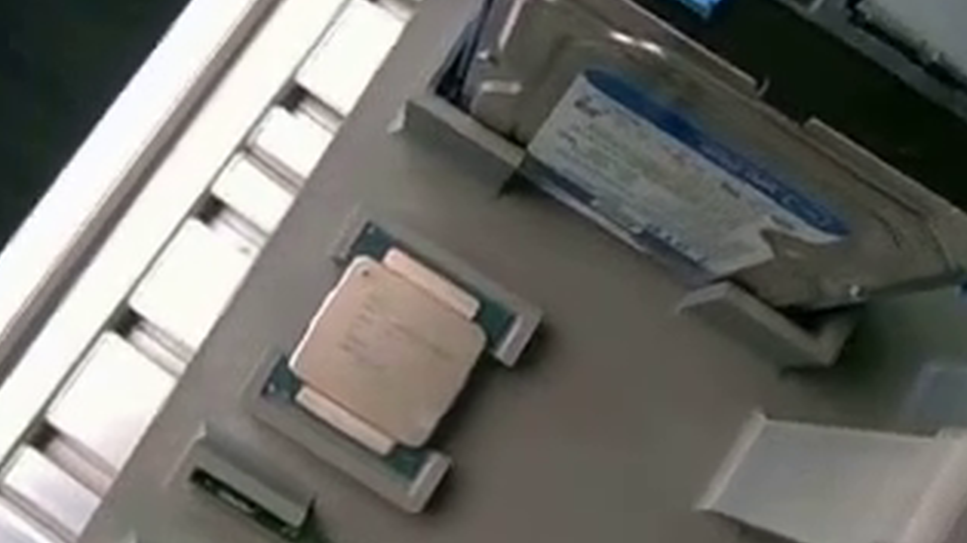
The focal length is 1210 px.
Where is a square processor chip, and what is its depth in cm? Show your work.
Pixel: (388, 345)
Edges: (313, 314), (453, 403)
Size in pixels = √((453 − 313)² + (403 − 314)²) = 166 px
Physical size ≈ 4.4 cm
Distance = focal length × physical size ÷ size in pixels = 1210 × 4.4 ÷ 166 = 32.1 cm
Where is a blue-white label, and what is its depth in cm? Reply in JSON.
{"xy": [695, 164], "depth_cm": 24.2}
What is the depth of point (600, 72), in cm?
22.5
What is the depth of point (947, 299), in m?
0.35
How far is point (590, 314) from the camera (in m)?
0.34
